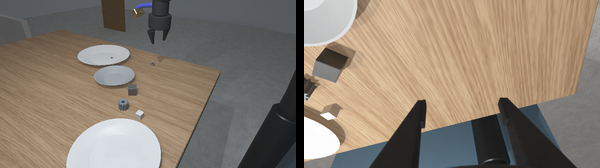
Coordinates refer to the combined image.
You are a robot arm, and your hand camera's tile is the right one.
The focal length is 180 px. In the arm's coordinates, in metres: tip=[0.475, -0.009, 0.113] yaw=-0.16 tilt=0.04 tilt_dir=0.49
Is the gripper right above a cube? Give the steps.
Cube: pixel (329, 65)
Going straight down, the gripper lands at: (450, 18)
Offset right in the image ≈ -0.147 m
Offset up in the image ≈ -0.041 m
Image right, in the arm's axes = (cos(yaw), sin(yaw)) = (cos(-0.16), sin(-0.16)) = (0.987, -0.159)
Image up, in the arm's axes = (-sin(yaw), cos(yaw)) = (0.159, 0.987)
Move = offset right * image right + offset up * image up = -0.147 * (0.987, -0.159) + (-0.041) * (0.159, 0.987) = (-0.152, -0.017) m
Goal = tip + move = (0.475, -0.009) + (-0.152, -0.017) = (0.323, -0.026) m
Distance to move = sqrt((-0.152)^2 + (-0.017)^2) = 0.153 m
Lined up (within 0.02 m)? 0.153 >= 0.02, so no
